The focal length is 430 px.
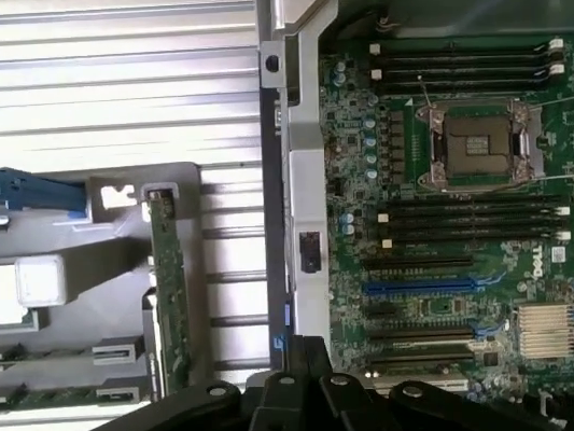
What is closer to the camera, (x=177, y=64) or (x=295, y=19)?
(x=295, y=19)

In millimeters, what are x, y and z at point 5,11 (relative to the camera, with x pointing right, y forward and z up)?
(-252, 369, 183)

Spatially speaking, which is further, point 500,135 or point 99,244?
point 500,135

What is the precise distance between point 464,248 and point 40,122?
1.270 ft

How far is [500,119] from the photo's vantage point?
14.15 inches

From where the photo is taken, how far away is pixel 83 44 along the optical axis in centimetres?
37.1

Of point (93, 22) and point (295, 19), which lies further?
point (93, 22)

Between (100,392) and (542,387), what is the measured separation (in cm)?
37.5

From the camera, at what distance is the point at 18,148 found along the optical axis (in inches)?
14.52

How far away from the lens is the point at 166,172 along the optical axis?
14.46 inches

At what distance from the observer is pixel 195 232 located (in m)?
0.373

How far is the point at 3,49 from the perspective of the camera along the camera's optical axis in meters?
0.368

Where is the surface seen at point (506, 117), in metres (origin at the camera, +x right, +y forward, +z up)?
(0.184, 0.359, 0.082)

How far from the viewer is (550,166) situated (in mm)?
363

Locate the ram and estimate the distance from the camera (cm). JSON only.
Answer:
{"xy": [46, 398], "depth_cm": 35.3}

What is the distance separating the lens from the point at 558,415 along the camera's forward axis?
348mm

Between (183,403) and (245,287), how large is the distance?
0.930 ft

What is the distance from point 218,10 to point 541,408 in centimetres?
44.2
